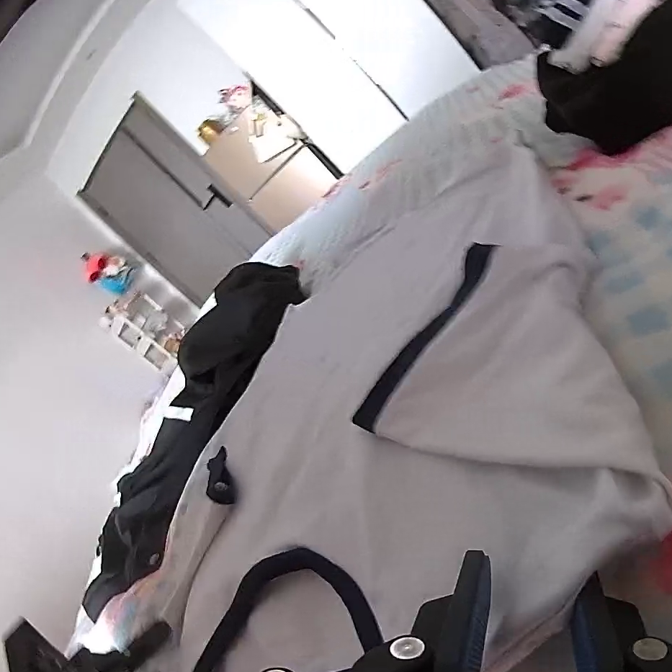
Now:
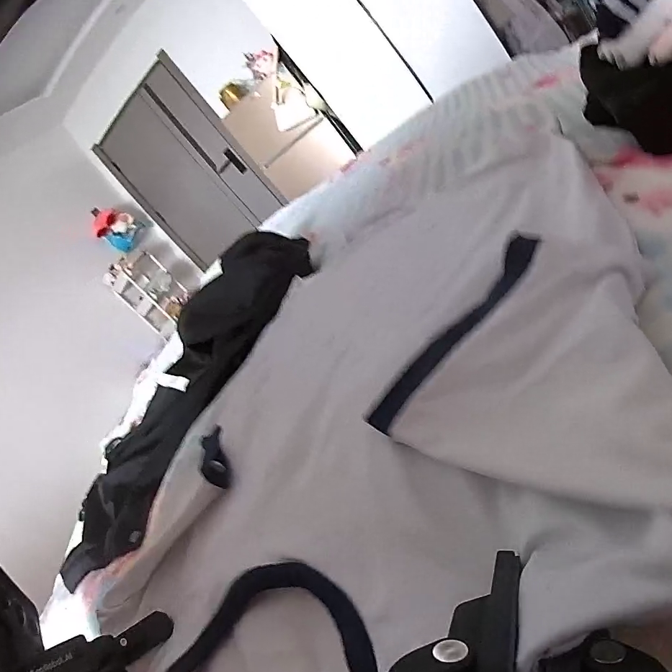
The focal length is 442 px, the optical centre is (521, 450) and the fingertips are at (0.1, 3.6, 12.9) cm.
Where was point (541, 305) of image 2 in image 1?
[495, 304]
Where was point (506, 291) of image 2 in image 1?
[466, 295]
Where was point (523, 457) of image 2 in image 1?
[485, 437]
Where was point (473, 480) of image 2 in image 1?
[446, 461]
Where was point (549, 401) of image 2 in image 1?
[501, 386]
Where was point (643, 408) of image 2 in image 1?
[578, 381]
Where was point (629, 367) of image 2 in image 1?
[566, 348]
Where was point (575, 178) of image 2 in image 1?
[532, 185]
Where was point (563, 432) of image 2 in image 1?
[512, 410]
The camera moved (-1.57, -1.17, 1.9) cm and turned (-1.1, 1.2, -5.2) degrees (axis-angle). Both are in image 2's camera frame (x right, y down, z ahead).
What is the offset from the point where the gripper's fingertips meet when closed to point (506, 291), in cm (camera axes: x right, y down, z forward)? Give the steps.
Match in image 1: (466, 295)
Lens distortion: small
Without the rotation = (466, 295) rotated by (1.1, -1.2, 5.2) degrees = (471, 280)
Parallax in x = 471 - 506 = -35 px
Pixels from centre = 471 - 521 = -50 px
Depth = (focal length × move right - pixels from centre × move ahead) / parallax = (442 × (-1.57) - (-50) × 1.9) / (-35) = (-693.94 - (-95)) / (-35) = -598.94 / (-35) = 17.1 cm
Right of the camera ≈ -0.6 cm
Down from the camera ≈ -6.5 cm
Offset = (right, down, depth) - fingertips = (-0.6, -6.5, 17.1) - (0.1, 3.6, 12.9) = (-0.7, -10.1, 4.2) cm
Is that point where the fingertips would close? no
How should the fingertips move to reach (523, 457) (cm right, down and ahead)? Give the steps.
Match in image 1: (485, 437)
Lens distortion: small
Without the rotation = (485, 437) rotated by (1.1, -1.2, 5.2) degrees = (477, 425)
Parallax in x = 477 - 523 = -46 px
Pixels from centre = 477 - 521 = -44 px
Depth = (focal length × move right - pixels from centre × move ahead) / parallax = (442 × (-1.57) - (-44) × 1.9) / (-46) = (-693.94 - (-83.6)) / (-46) = -610.34 / (-46) = 13.3 cm
Right of the camera = (x - centre x) × depth / focal length = (523 - 521) × 13.3 / 442 = 0.1 cm
Down from the camera = (y - centre y) × depth / focal length = (457 - 450) × 13.3 / 442 = 0.2 cm
Offset = (right, down, depth) - fingertips = (0.1, 0.2, 13.3) - (0.1, 3.6, 12.9) = (0.0, -3.4, 0.4) cm
Is that point where the fingertips would close? no
